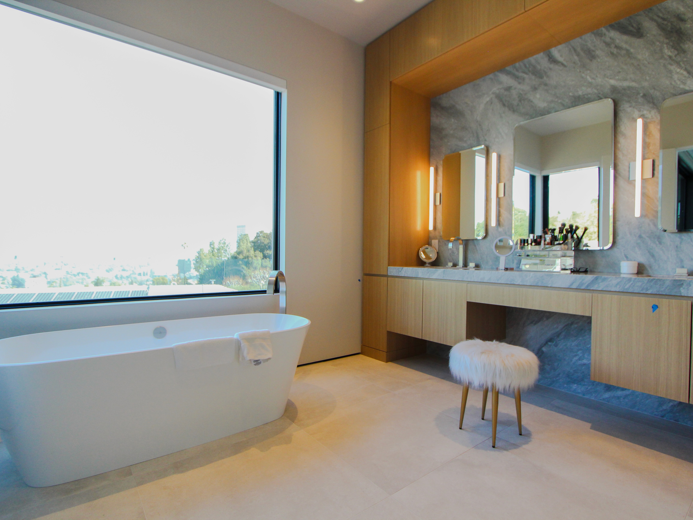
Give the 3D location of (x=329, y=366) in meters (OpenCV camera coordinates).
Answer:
(-0.15, 0.98, 3.35)

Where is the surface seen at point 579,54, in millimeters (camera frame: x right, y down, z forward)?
(1736, -1523, 2643)

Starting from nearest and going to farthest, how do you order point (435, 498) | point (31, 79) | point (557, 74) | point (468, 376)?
point (435, 498) < point (468, 376) < point (31, 79) < point (557, 74)

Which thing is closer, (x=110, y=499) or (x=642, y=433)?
(x=110, y=499)

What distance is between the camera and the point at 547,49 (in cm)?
282

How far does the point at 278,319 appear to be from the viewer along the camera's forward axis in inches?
112

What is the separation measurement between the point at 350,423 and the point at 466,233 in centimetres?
206

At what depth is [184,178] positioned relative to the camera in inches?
116

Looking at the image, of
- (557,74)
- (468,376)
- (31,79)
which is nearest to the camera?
(468,376)

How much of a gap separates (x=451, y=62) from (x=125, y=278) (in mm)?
3069

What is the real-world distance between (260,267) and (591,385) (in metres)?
2.79

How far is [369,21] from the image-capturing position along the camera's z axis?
3.32 meters

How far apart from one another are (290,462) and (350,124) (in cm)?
302

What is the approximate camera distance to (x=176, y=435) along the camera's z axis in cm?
193

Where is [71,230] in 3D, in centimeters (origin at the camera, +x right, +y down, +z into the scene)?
(-180, -20, 247)

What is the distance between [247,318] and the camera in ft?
9.36

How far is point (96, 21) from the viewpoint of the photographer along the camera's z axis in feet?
7.97

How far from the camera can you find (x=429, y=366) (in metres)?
3.40

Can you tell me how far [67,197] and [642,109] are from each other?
12.6 ft

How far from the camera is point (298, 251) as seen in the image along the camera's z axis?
3.34 m

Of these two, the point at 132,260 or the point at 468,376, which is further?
the point at 132,260

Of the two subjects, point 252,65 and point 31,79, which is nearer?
point 31,79

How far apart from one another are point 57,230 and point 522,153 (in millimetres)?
3478
